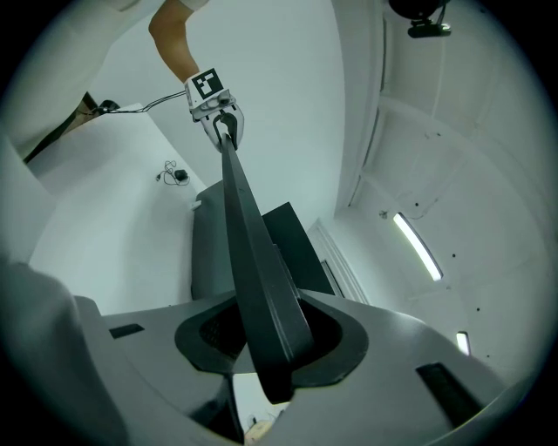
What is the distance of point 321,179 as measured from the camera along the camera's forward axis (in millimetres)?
2203

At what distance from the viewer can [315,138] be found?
1.536 metres

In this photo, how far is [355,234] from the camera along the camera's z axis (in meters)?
3.010

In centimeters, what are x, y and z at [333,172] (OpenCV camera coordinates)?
(102.1, -90.6, 217.8)

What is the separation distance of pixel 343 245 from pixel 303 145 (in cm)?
245.2

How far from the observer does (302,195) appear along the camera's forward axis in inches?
91.83

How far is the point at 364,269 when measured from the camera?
2.547m

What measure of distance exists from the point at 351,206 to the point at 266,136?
3.141m

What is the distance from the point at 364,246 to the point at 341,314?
3.476m

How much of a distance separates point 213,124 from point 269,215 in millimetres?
439

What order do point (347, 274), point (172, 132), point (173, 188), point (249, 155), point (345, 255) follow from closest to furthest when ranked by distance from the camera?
point (173, 188), point (172, 132), point (249, 155), point (347, 274), point (345, 255)

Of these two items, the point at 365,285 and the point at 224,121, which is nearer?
the point at 224,121

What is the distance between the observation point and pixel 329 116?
4.353 ft

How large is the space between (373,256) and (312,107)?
312.7cm

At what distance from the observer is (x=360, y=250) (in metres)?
2.781

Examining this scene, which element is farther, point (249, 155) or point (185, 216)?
point (249, 155)

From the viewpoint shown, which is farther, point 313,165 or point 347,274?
point 347,274

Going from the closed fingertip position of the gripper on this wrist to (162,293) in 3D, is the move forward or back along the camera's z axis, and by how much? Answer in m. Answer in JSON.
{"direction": "forward", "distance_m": 0.182}

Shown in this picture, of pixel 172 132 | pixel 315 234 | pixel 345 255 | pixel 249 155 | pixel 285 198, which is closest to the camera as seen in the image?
pixel 172 132

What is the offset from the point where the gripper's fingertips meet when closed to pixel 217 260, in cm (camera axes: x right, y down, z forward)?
(-19.6, 7.4, 31.8)

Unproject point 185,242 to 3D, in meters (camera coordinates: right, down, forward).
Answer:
(-0.378, 0.080, 0.482)

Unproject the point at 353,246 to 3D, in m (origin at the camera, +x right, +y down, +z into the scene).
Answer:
(1.846, 0.548, 2.886)

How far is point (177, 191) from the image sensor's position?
21.39 inches

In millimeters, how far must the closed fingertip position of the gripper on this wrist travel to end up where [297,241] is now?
426

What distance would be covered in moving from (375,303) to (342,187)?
2586 millimetres

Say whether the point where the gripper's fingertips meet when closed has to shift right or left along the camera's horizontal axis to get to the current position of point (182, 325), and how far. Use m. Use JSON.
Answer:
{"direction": "left", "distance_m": 0.039}

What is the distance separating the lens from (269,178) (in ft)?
5.858
